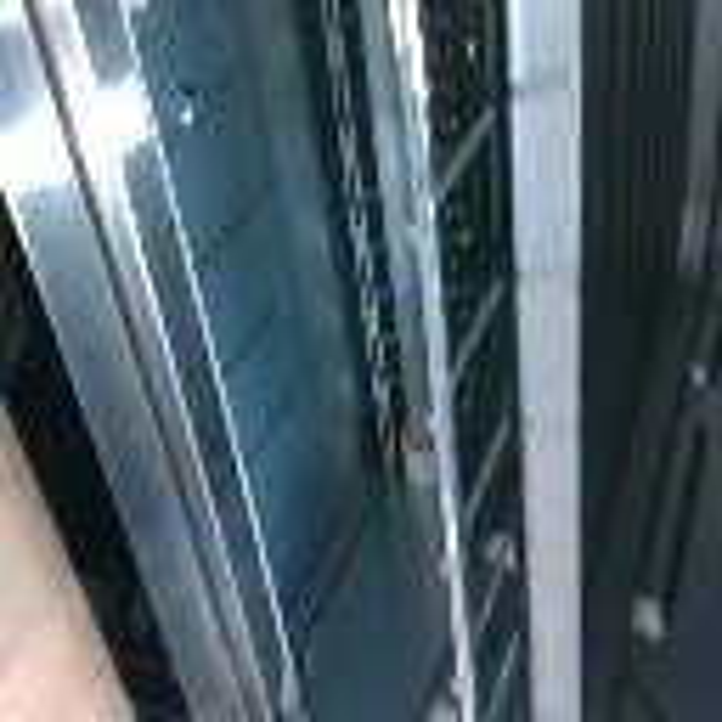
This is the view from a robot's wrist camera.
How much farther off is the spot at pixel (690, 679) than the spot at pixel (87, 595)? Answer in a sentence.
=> Behind the spot at pixel (87, 595), at a greater camera distance, sits the spot at pixel (690, 679), by 3.4 centimetres.
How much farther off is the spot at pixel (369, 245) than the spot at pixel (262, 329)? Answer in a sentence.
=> Behind the spot at pixel (262, 329), at a greater camera distance, sits the spot at pixel (369, 245), by 3.3 centimetres.
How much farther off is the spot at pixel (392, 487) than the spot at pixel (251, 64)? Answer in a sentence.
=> Behind the spot at pixel (251, 64), at a greater camera distance, sits the spot at pixel (392, 487), by 7.9 centimetres.
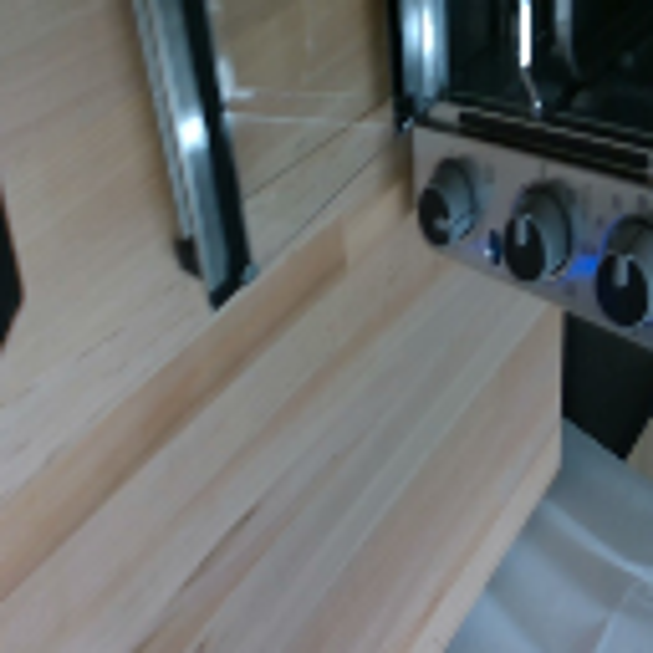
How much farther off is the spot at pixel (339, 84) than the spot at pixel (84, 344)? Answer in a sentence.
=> Behind the spot at pixel (84, 344), at a greater camera distance, sits the spot at pixel (339, 84), by 7.4 centimetres.
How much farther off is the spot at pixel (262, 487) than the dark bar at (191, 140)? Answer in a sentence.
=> Behind the dark bar at (191, 140), at a greater camera distance, sits the spot at pixel (262, 487), by 12.5 centimetres.
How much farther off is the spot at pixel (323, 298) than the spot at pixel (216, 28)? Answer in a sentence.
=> Behind the spot at pixel (216, 28), at a greater camera distance, sits the spot at pixel (323, 298), by 10.0 centimetres.
